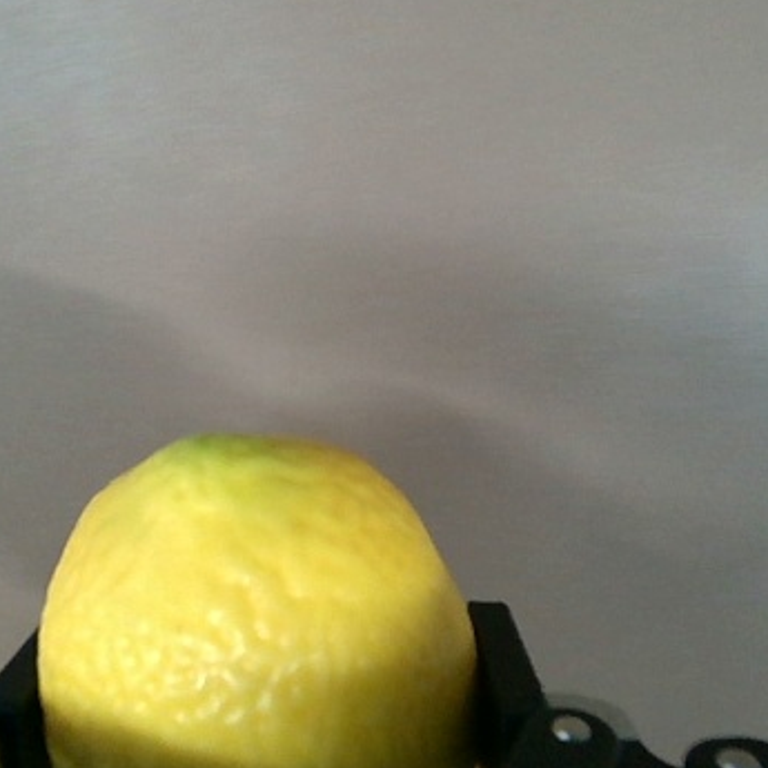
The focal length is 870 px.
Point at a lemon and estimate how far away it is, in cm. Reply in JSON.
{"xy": [259, 642], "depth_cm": 11.4}
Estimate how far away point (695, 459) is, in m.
0.21
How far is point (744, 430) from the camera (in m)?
0.21
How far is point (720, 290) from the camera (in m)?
0.21
